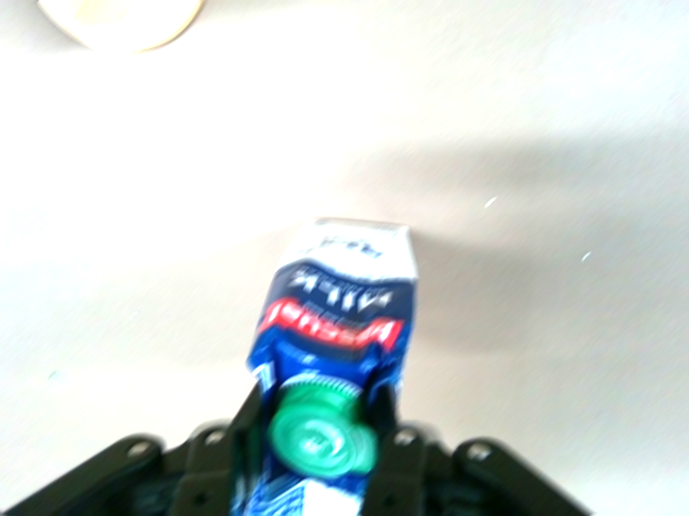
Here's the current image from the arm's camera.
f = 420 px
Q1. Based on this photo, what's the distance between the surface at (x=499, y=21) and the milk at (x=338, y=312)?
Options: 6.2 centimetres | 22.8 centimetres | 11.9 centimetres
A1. 22.8 centimetres

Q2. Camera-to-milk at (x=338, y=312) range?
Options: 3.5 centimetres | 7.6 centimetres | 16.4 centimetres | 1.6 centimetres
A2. 16.4 centimetres

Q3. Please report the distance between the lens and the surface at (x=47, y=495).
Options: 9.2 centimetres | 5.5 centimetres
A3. 9.2 centimetres

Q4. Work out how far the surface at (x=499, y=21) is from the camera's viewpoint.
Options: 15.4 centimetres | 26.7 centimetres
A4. 26.7 centimetres

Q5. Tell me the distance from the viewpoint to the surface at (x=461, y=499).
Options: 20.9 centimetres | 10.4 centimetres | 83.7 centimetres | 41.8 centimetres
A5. 10.4 centimetres

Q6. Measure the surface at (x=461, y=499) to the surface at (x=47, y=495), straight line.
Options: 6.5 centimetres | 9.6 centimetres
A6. 9.6 centimetres

